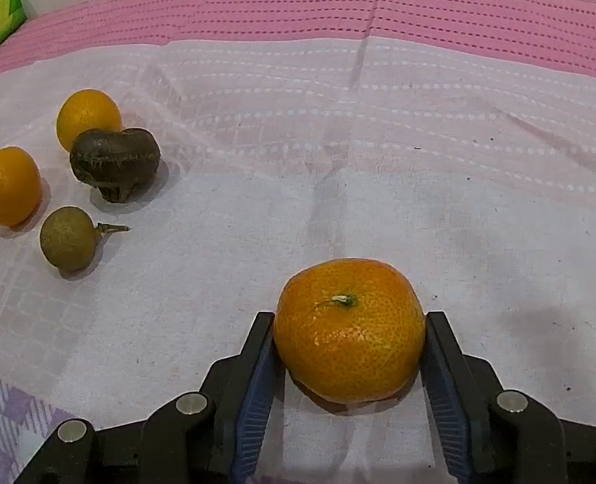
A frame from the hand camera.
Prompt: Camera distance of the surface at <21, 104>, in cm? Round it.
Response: 25 cm.

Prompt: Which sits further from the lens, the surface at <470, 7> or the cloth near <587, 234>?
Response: The surface at <470, 7>.

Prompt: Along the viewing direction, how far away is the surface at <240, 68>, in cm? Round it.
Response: 23 cm.

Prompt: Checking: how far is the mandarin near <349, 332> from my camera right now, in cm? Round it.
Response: 10 cm.

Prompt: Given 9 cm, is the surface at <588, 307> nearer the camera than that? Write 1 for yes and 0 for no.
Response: 0

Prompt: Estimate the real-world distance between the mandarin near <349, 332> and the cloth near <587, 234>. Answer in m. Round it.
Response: 0.11 m.

